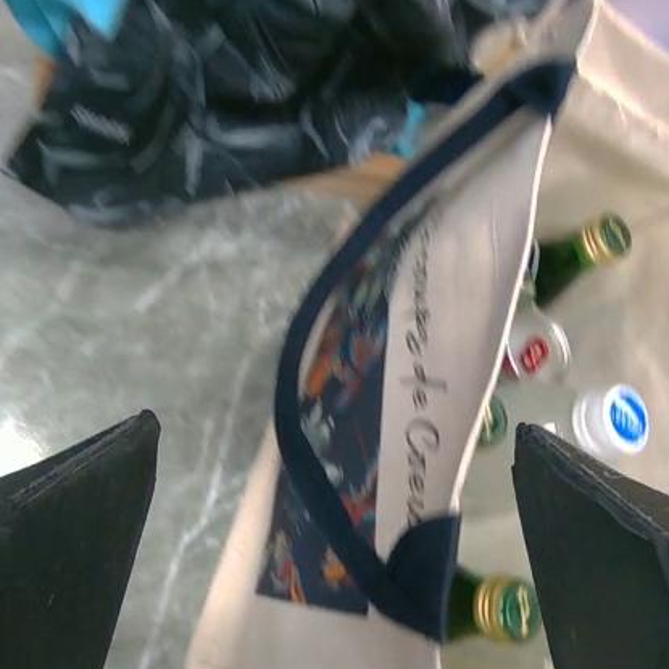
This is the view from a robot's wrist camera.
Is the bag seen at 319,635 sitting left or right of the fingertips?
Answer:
left
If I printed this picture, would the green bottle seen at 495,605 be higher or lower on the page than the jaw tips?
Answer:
lower
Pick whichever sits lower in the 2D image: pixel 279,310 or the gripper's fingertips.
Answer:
the gripper's fingertips
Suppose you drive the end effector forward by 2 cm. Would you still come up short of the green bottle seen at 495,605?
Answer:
no
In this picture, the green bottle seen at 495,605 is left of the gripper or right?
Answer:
right
